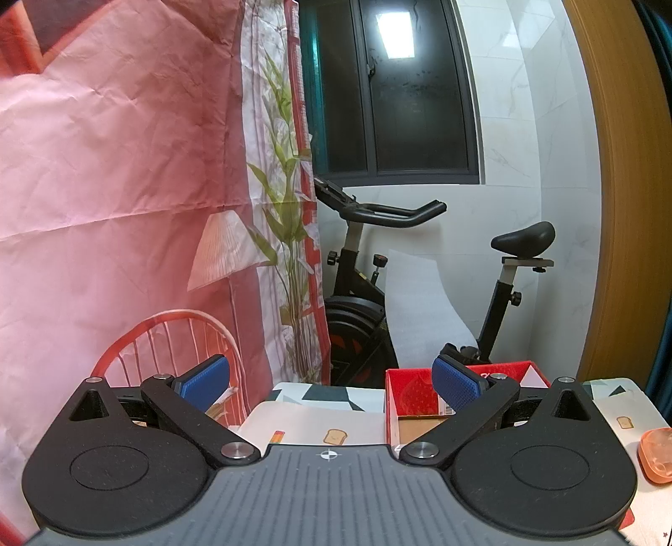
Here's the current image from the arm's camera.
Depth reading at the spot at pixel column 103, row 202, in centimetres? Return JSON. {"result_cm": 30.0}
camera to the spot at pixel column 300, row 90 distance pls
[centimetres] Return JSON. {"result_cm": 86.0}
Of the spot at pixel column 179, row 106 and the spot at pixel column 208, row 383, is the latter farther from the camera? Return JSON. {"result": false}
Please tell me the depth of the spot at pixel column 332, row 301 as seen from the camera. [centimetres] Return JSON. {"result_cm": 118.3}
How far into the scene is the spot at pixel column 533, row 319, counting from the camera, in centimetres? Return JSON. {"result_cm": 124.6}
